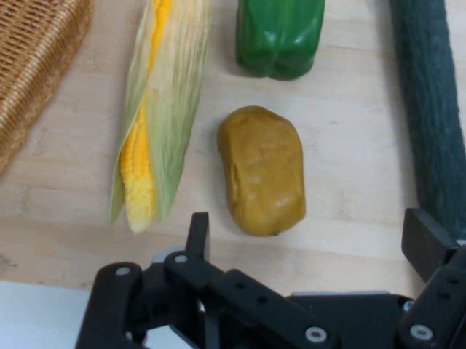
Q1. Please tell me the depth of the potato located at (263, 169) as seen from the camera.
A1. about 284mm

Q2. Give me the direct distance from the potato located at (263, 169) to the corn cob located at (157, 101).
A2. about 85mm

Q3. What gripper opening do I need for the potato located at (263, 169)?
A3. about 52mm

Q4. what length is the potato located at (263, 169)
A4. about 91mm

